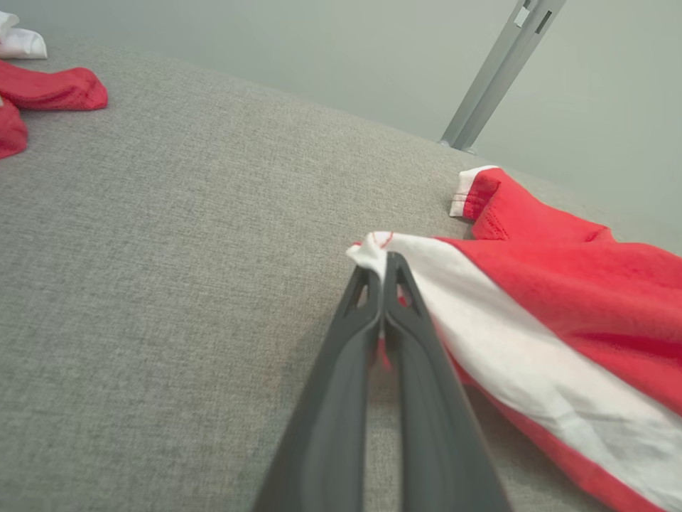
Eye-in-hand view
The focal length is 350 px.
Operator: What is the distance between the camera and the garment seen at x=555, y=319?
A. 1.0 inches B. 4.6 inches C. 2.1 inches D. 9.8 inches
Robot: B
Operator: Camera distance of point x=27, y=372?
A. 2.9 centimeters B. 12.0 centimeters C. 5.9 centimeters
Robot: B
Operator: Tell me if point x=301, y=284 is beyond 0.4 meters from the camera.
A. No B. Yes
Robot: A
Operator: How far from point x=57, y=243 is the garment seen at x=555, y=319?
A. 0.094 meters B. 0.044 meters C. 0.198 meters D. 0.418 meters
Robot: C
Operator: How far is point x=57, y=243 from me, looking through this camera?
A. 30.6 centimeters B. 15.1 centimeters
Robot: B
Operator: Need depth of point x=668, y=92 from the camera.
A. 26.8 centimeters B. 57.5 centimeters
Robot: B
